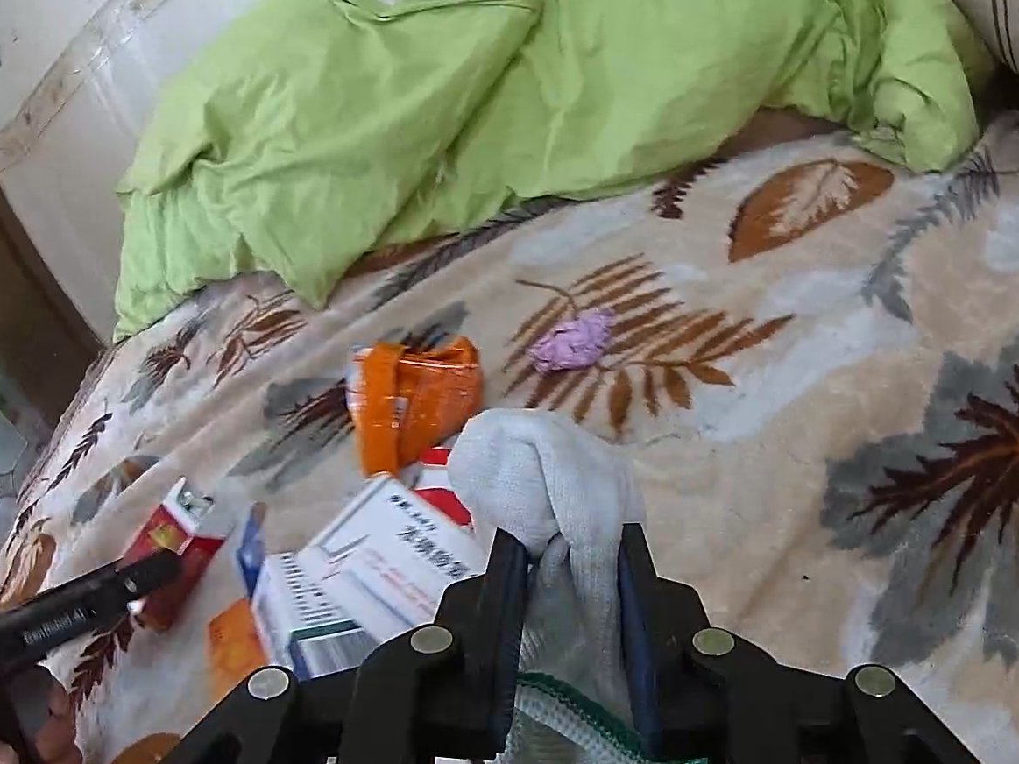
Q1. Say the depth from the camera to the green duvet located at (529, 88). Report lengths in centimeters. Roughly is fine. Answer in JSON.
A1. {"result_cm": 43}

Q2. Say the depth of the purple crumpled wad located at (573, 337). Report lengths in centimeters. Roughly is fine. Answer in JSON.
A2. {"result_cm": 29}

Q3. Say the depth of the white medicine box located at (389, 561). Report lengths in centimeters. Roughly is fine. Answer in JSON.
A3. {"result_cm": 17}

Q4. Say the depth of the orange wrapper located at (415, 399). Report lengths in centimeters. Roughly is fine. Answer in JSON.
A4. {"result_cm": 25}

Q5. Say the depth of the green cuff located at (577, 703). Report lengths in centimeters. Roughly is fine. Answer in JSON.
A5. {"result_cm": 10}

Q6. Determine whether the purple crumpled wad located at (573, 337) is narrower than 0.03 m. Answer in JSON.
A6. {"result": false}

